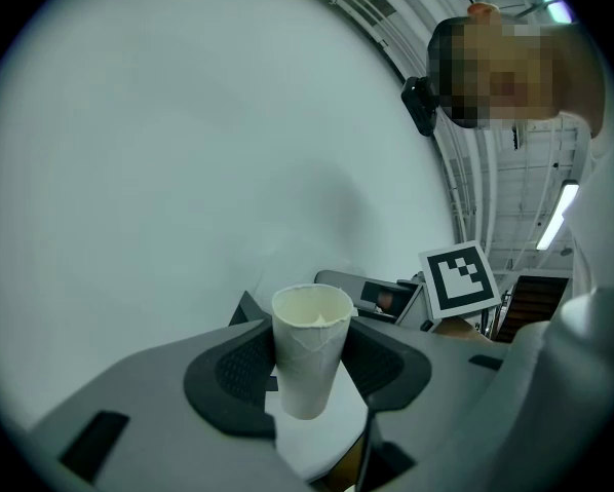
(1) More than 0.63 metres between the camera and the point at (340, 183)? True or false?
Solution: False.
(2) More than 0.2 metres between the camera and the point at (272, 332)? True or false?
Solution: False.
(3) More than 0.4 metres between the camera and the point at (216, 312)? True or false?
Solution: False.
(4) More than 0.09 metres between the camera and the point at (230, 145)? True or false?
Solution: True.
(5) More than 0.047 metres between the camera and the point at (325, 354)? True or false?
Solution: True.
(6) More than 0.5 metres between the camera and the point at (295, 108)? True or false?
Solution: False.
